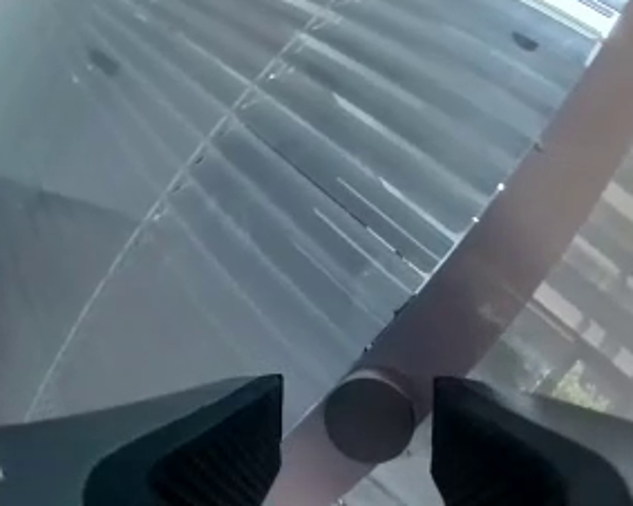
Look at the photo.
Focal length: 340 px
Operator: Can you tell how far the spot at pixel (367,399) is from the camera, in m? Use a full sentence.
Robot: Seen from the camera, the spot at pixel (367,399) lies at a depth of 0.101 meters.
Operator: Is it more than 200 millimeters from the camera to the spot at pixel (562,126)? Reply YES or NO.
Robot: NO
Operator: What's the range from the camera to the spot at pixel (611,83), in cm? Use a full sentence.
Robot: The spot at pixel (611,83) lies at roughly 8.3 centimeters from the camera.
